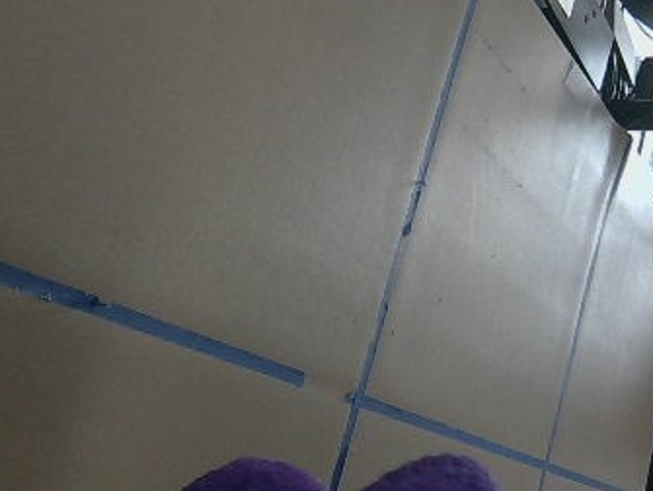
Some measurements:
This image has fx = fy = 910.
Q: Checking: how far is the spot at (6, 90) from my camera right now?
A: 16.4 inches.
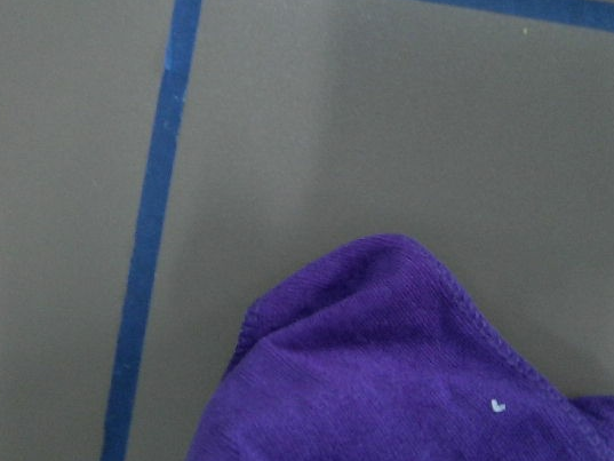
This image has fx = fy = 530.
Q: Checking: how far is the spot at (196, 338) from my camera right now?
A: 7.9 inches.
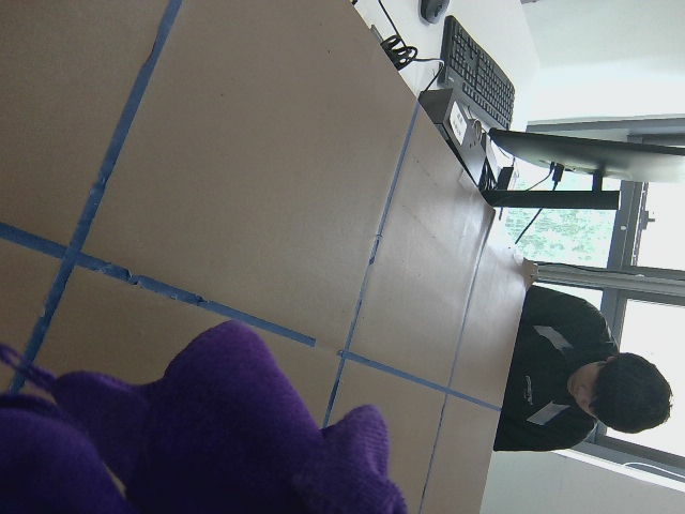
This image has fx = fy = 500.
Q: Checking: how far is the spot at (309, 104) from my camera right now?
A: 22.3 inches.
